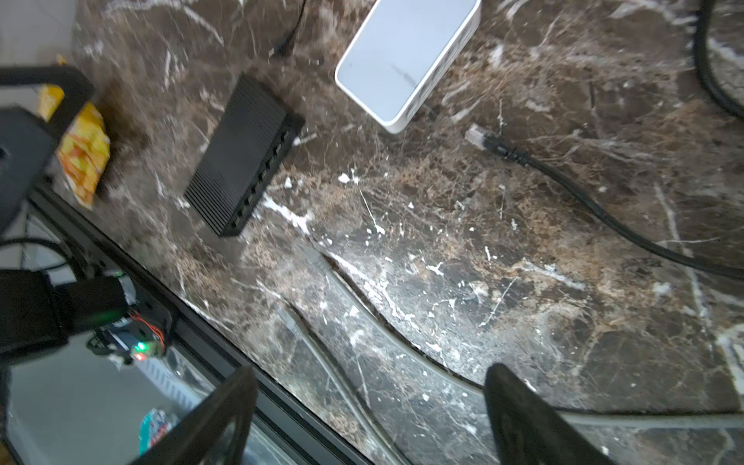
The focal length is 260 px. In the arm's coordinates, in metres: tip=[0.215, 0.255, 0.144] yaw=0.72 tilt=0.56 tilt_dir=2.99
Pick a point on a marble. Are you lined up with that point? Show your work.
Marble: pixel (479, 259)
Where the gripper would land: (429, 287)
Error right in the image ≈ 0.038 m
Error up in the image ≈ 0.024 m
Image right, in the arm's axes = (cos(yaw), sin(yaw)) = (cos(0.72), sin(0.72)) = (0.752, 0.659)
Image up, in the arm's axes = (-sin(yaw), cos(yaw)) = (-0.659, 0.752)
Move = error right · image right + error up · image up = 0.038 · (0.752, 0.659) + 0.024 · (-0.659, 0.752) = (0.013, 0.043) m
Goal = tip + move = (0.215, 0.255) + (0.013, 0.043) = (0.228, 0.298) m
Distance to move = √(0.013² + 0.043²) = 0.045 m
Lined up (within 0.02 m)? 0.045 ≥ 0.02, so no
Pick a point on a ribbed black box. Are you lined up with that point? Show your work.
Ribbed black box: pixel (257, 131)
Where the gripper would land: (429, 287)
Error right in the image ≈ -0.153 m
Error up in the image ≈ 0.129 m
Image right, in the arm's axes = (cos(yaw), sin(yaw)) = (cos(0.72), sin(0.72)) = (0.752, 0.659)
Image up, in the arm's axes = (-sin(yaw), cos(yaw)) = (-0.659, 0.752)
Move = error right · image right + error up · image up = -0.153 · (0.752, 0.659) + 0.129 · (-0.659, 0.752) = (-0.200, -0.004) m
Goal = tip + move = (0.215, 0.255) + (-0.200, -0.004) = (0.015, 0.251) m
Distance to move = √((-0.200)² + (-0.004)²) = 0.200 m
Lined up (within 0.02 m)? 0.200 ≥ 0.02, so no
